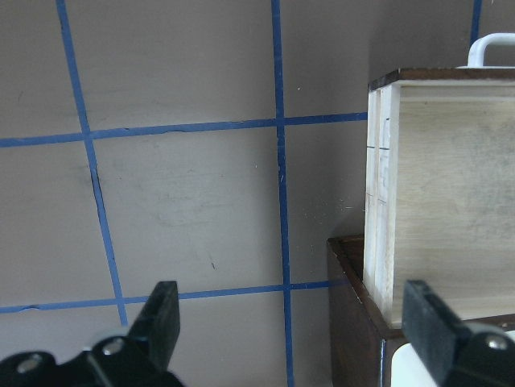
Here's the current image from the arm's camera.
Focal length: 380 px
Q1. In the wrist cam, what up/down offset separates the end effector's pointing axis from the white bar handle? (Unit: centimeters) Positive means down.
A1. -13.4

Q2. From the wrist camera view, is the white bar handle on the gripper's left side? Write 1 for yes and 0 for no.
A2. 0

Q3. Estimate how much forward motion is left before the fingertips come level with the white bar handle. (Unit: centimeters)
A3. 20.5

